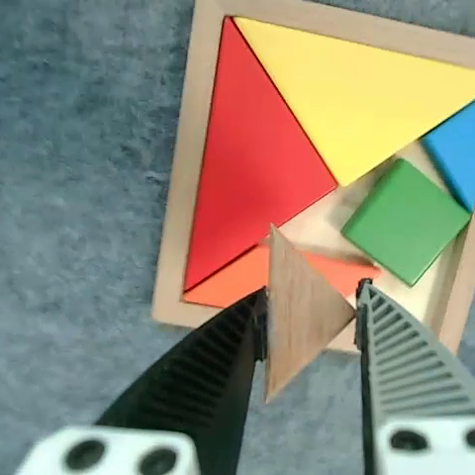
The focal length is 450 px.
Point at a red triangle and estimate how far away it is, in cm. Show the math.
Pixel: (248, 163)
Endpoints: (203, 154), (329, 173)
Size in the image = √((329 − 203)² + (173 − 154)²) = 127 px
Real size ≈ 4.5 cm
Depth = focal length × real size / size in the image = 450 × 4.5 / 127 = 15.9 cm
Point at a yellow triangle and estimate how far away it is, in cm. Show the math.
Pixel: (362, 94)
Endpoints: (337, 182), (368, 45)
Size in the image = √((368 − 337)² + (182 − 45)²) = 140 px
Real size ≈ 4.7 cm
Depth = focal length × real size / size in the image = 450 × 4.7 / 140 = 15.1 cm
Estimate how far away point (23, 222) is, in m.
0.17
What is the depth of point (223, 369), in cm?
9.8
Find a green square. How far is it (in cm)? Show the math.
Pixel: (406, 221)
Endpoints: (375, 262), (435, 185)
Size in the image = √((435 − 375)² + (262 − 185)²) = 98 px
Real size ≈ 3.6 cm
Depth = focal length × real size / size in the image = 450 × 3.6 / 98 = 16.5 cm
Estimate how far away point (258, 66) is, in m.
0.15
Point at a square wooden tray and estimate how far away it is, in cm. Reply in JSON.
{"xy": [190, 188], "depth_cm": 15.9}
